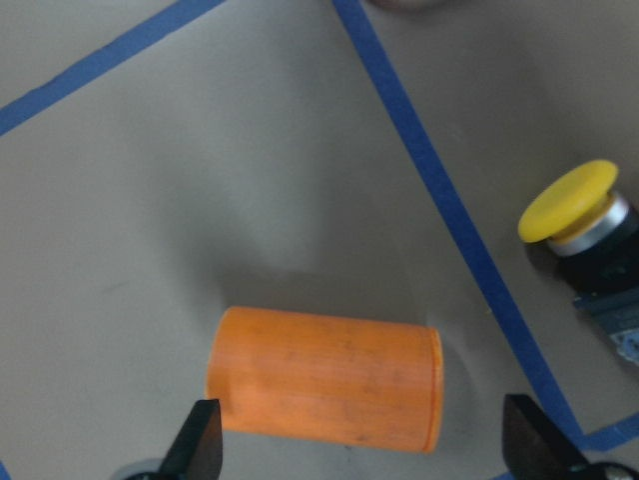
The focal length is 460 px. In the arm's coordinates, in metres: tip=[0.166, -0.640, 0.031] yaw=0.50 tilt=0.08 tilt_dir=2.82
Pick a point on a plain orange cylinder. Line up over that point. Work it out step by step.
Plain orange cylinder: pixel (355, 382)
Going straight down, the gripper lands at: (358, 408)
Gap right in the picture ≈ -0.001 m
Gap up in the picture ≈ 0.009 m
Picture right, in the arm's axes = (cos(yaw), sin(yaw)) = (cos(0.50), sin(0.50)) = (0.878, 0.479)
Picture up, in the arm's axes = (-sin(yaw), cos(yaw)) = (-0.479, 0.878)
Move = gap right × picture right + gap up × picture up = -0.001 × (0.878, 0.479) + 0.009 × (-0.479, 0.878) = (-0.005, 0.007) m
New position = tip + move = (0.166, -0.640) + (-0.005, 0.007) = (0.161, -0.633) m
Distance to move = √((-0.005)² + 0.007²) = 0.009 m
Lined up before the move (within 0.02 m)? 0.009 < 0.02, so yes
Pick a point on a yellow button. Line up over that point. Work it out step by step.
Yellow button: pixel (569, 200)
Going straight down, the gripper lands at: (358, 408)
Gap right in the picture ≈ 0.071 m
Gap up in the picture ≈ 0.070 m
Picture right, in the arm's axes = (cos(yaw), sin(yaw)) = (cos(0.50), sin(0.50)) = (0.878, 0.479)
Picture up, in the arm's axes = (-sin(yaw), cos(yaw)) = (-0.479, 0.878)
Move = gap right × picture right + gap up × picture up = 0.071 × (0.878, 0.479) + 0.070 × (-0.479, 0.878) = (0.029, 0.095) m
New position = tip + move = (0.166, -0.640) + (0.029, 0.095) = (0.195, -0.545) m
Distance to move = √(0.029² + 0.095²) = 0.099 m
Lined up before the move (within 0.02 m)? 0.099 ≥ 0.02, so no
